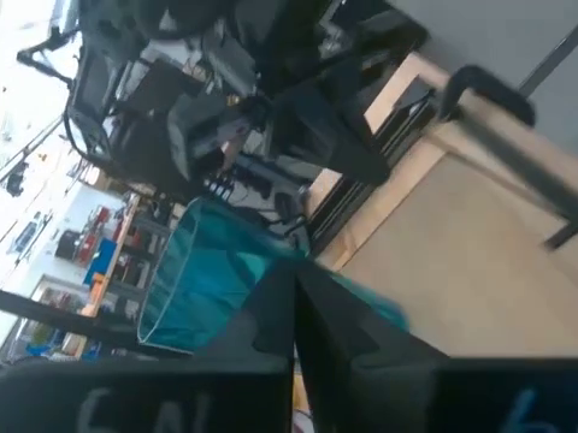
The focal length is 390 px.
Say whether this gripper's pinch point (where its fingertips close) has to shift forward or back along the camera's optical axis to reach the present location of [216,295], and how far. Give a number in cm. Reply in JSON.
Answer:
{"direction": "forward", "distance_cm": 9.1}

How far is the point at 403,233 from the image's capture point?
1.039ft

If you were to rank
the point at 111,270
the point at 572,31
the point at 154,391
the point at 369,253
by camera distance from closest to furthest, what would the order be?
the point at 154,391 → the point at 369,253 → the point at 572,31 → the point at 111,270

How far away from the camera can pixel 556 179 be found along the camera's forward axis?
14.81 inches

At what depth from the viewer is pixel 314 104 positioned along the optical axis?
24.2cm

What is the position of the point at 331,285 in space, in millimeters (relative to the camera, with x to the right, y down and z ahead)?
(9, 15, 89)

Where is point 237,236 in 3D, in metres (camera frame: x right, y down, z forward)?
(-0.028, 0.011, 0.213)

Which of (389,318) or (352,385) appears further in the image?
(389,318)

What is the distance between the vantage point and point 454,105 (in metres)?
0.520

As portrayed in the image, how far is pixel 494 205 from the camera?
253 millimetres

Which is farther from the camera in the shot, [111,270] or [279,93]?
[111,270]

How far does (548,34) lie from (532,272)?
1.660 meters

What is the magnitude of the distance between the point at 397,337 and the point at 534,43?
184.6cm

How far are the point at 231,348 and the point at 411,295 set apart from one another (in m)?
0.243

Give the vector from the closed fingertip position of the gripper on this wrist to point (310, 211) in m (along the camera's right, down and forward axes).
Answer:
(0.039, -0.029, 0.685)

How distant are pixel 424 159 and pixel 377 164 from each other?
34.7cm

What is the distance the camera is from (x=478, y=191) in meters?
0.268

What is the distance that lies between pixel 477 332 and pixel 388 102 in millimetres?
557

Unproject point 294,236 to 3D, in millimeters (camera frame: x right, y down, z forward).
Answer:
(9, 37, 750)

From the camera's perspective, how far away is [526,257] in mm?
221

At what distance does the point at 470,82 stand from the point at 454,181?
0.290 m

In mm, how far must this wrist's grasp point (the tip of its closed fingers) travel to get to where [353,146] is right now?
158

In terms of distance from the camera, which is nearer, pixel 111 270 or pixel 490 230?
pixel 490 230

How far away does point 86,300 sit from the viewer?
376.2 cm

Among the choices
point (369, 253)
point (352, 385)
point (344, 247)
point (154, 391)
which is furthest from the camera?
point (344, 247)

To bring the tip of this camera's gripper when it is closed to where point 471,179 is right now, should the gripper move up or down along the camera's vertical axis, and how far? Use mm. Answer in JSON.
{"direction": "up", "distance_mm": 43}

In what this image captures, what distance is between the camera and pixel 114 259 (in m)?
3.927
